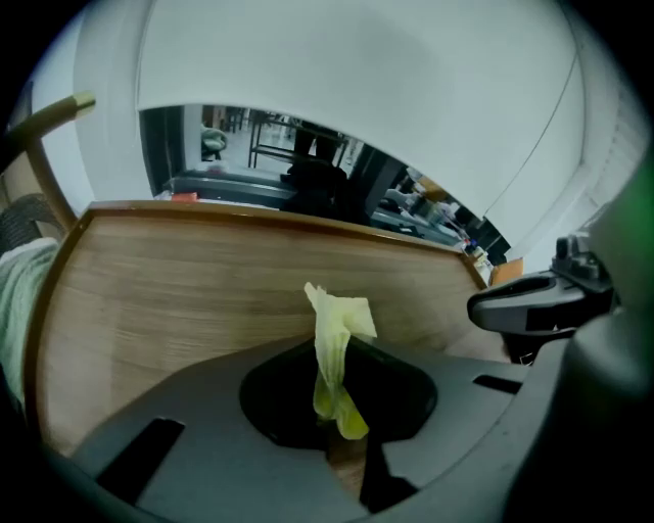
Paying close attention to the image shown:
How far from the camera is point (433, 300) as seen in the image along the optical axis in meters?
0.17

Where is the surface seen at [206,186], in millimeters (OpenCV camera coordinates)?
(-498, -298, 500)

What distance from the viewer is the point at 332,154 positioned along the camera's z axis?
46.43 inches

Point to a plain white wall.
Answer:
(358, 92)

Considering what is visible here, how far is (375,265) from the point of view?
0.548 ft

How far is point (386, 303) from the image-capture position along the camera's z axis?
5.61 inches

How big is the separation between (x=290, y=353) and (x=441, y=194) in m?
1.85

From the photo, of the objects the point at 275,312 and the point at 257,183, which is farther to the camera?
the point at 257,183

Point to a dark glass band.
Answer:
(255, 153)

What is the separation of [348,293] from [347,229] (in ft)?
0.24

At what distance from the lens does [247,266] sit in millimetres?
114

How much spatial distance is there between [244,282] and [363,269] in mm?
111

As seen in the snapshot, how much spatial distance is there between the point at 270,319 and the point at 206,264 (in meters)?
0.07

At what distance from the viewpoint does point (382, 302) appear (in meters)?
0.14

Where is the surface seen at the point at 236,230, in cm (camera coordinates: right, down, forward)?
(-8.4, -2.6, 12.7)

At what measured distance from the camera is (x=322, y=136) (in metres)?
1.07

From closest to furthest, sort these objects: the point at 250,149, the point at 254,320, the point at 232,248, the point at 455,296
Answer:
1. the point at 254,320
2. the point at 232,248
3. the point at 455,296
4. the point at 250,149

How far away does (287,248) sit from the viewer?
13.7cm

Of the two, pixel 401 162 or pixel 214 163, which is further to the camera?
pixel 214 163
